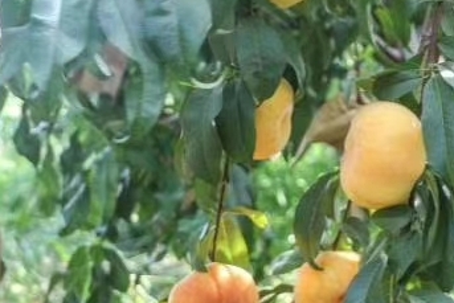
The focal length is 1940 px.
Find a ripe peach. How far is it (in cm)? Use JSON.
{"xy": [383, 155], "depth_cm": 138.5}
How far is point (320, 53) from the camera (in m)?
2.321
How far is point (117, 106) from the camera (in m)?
2.527
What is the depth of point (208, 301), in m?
1.644
